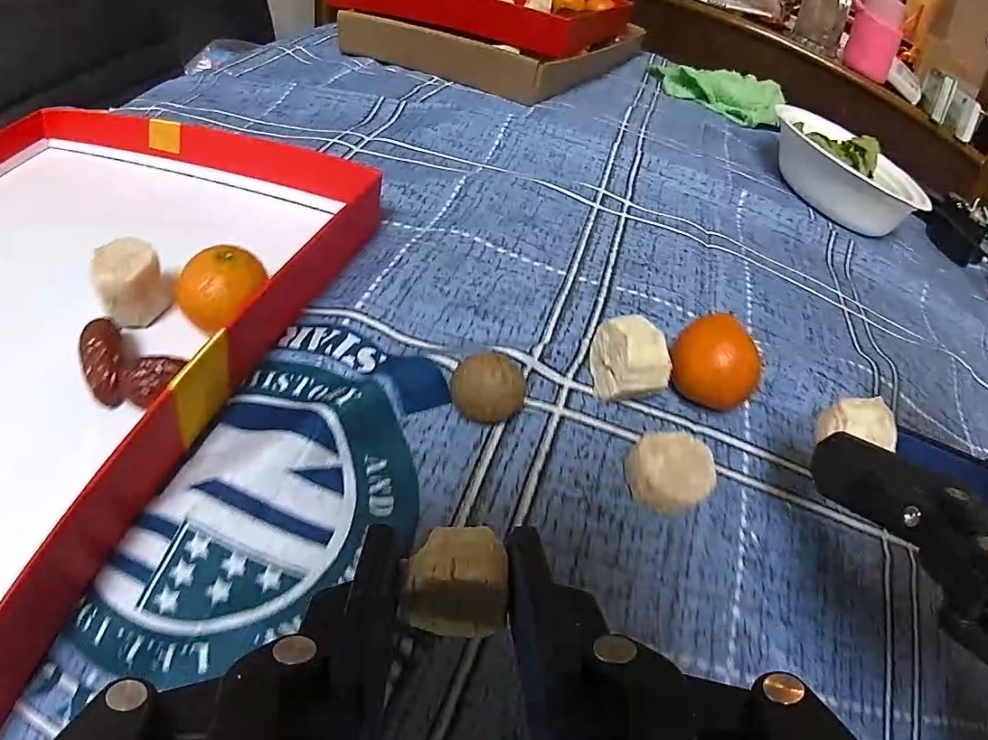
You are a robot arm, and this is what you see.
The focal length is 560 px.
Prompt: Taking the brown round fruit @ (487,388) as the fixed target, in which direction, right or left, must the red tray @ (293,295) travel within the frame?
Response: right

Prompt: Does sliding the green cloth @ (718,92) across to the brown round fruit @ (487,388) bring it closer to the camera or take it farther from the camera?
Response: closer

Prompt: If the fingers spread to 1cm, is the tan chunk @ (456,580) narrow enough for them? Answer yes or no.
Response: no

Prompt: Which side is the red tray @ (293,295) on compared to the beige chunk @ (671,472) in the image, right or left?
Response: left

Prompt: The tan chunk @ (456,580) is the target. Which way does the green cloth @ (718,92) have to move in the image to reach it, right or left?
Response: left

